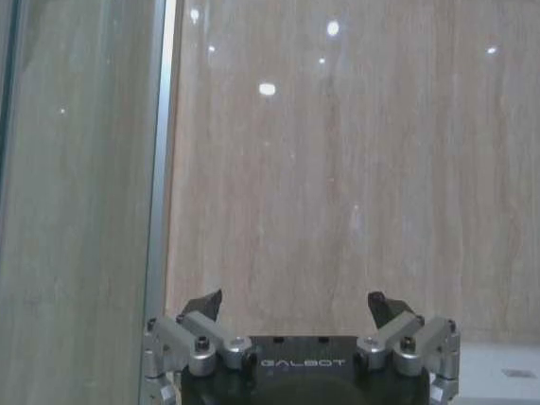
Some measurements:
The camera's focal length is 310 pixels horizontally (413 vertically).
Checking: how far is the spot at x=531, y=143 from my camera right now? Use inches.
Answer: The depth is 23.9 inches.
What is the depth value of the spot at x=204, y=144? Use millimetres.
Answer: I'd estimate 587 millimetres.
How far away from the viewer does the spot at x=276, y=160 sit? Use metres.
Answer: Roughly 0.585 metres from the viewpoint.
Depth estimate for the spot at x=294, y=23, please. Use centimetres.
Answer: I'd say 63.2 centimetres.
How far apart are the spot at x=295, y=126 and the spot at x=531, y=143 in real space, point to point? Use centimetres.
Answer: Best guess: 49.8 centimetres.
